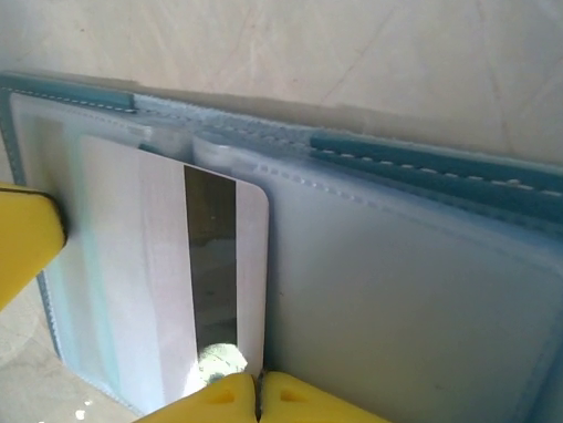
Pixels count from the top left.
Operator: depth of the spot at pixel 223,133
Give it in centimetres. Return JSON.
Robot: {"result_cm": 8.1}
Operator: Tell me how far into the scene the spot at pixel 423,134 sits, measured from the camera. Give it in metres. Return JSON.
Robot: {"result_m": 0.066}
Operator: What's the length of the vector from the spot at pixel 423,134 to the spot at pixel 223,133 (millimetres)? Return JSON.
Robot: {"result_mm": 35}
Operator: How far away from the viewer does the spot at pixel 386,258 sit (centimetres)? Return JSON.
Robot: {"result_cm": 6.8}
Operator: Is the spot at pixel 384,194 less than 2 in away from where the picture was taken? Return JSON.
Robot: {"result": false}
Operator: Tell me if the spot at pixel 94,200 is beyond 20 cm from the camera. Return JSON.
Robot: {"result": false}
